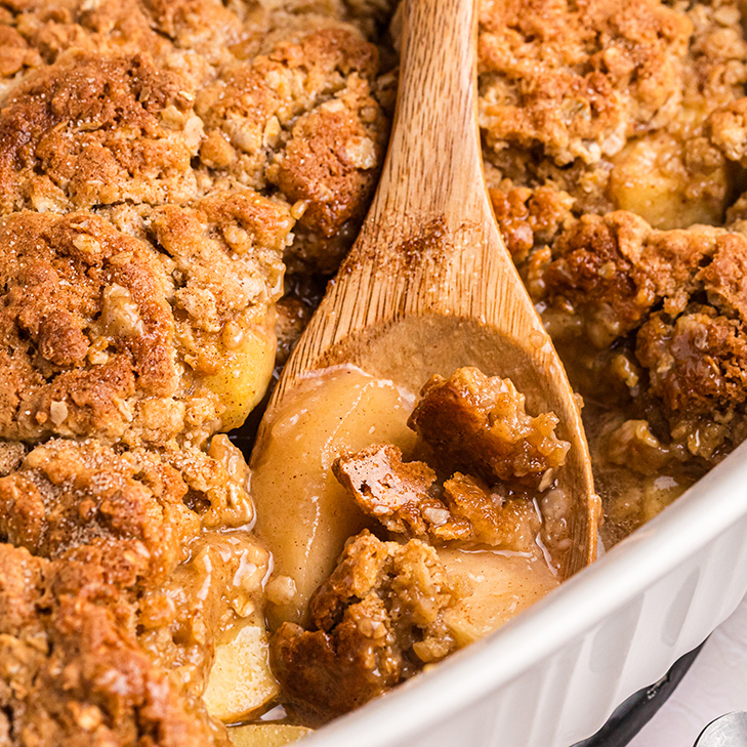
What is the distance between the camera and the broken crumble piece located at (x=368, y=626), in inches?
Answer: ~12 inches.
